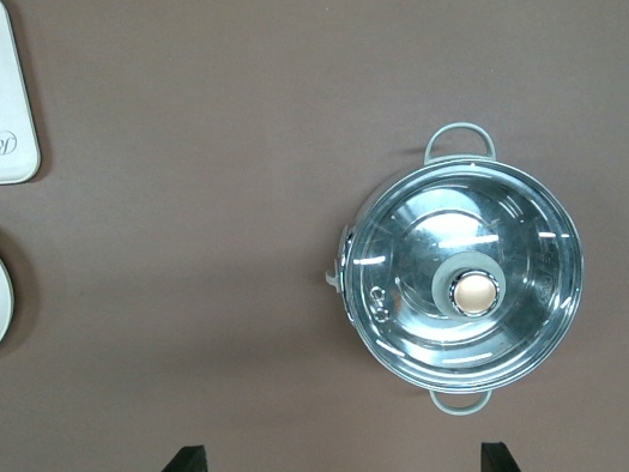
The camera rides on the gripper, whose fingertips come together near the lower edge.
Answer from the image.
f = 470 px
Measured against the claw, the pot near [457, 278] lies right.
In the gripper's frame, the pot near [457, 278] sits relative to its pointing line, up or down, at 34 mm up.
Along the tool axis, the pot near [457, 278] sits beyond the tool tip by 260 mm.
